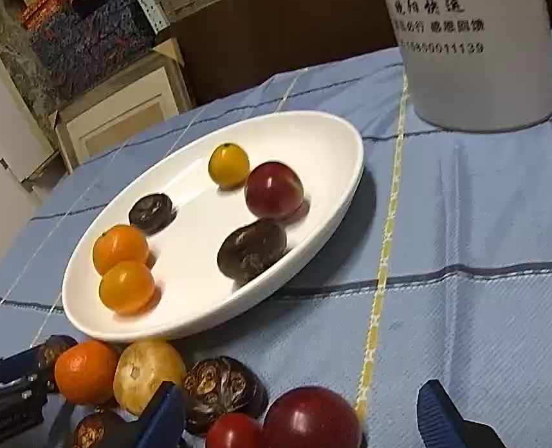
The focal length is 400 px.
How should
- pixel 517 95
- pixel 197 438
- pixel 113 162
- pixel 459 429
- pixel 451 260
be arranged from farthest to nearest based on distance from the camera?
pixel 113 162, pixel 517 95, pixel 451 260, pixel 197 438, pixel 459 429

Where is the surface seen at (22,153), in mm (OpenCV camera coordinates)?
(-998, -316, 1322)

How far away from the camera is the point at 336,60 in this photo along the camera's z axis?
3.465 ft

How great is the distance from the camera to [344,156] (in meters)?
0.28

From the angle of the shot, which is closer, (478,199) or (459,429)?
(459,429)

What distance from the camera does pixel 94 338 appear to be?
0.21m

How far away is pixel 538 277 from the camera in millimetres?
167

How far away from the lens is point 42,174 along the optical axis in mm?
1400

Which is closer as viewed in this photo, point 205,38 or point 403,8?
point 403,8

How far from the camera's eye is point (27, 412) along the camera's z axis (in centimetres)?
17.6

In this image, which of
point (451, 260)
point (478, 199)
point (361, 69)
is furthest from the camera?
point (361, 69)

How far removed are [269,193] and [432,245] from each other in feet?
0.36

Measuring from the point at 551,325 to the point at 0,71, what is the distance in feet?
5.75

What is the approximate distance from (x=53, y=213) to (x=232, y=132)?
0.37 m

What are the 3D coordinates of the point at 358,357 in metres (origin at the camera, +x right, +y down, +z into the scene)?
(0.040, 0.064, 0.179)

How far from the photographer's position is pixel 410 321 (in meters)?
0.18

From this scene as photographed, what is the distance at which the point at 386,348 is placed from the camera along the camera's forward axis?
17.7 centimetres

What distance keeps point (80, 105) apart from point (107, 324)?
4.414ft

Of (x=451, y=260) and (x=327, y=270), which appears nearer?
(x=451, y=260)

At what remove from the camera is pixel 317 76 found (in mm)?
523

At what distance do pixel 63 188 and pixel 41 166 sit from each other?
0.94m

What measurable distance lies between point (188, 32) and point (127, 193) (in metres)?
0.93

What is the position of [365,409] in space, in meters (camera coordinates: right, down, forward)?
(0.039, 0.081, 0.156)
